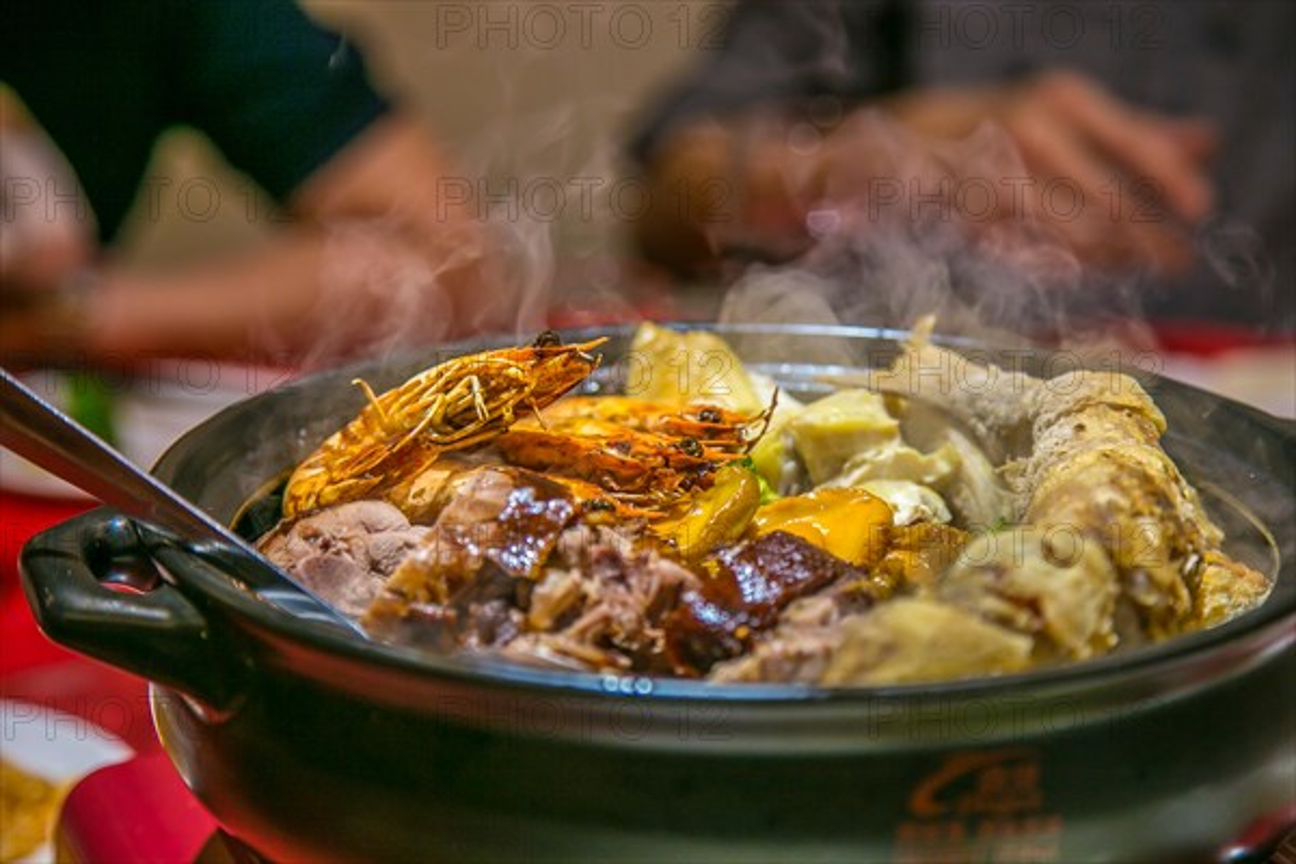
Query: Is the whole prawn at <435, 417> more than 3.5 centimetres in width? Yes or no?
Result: no
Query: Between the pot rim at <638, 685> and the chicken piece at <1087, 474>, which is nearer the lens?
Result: pot rim
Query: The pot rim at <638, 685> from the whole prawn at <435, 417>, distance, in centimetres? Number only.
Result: 18.1
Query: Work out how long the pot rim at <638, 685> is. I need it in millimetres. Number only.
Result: 250
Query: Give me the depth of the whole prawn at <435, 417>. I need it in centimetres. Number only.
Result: 58.5
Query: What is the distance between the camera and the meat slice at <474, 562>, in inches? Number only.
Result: 19.6
